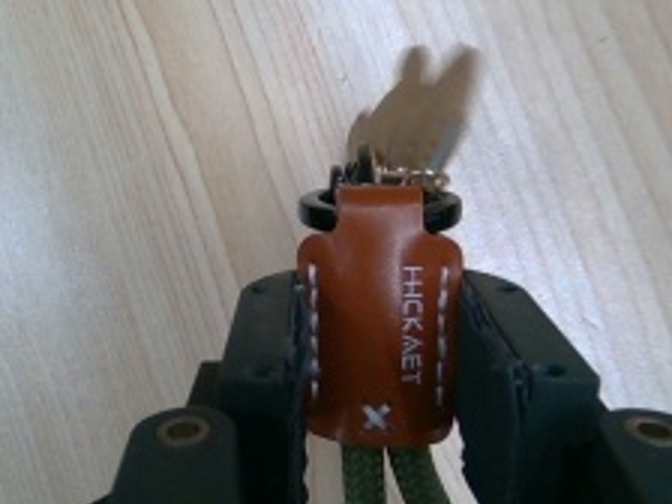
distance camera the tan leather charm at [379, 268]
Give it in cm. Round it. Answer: 8 centimeters
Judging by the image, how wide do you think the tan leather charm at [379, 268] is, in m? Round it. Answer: 0.02 meters
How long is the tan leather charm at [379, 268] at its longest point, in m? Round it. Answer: 0.03 meters
